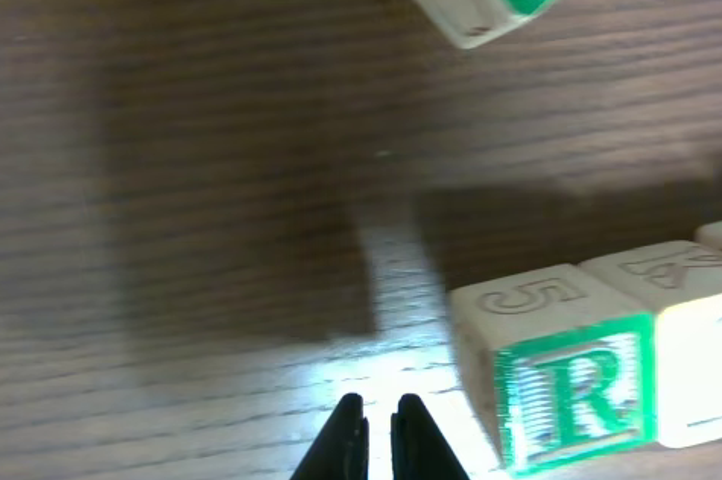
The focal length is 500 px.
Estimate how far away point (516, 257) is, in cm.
11.2
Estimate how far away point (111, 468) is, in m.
0.11
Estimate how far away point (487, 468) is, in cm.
12.5
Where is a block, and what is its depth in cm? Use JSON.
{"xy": [552, 331], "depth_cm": 8.4}
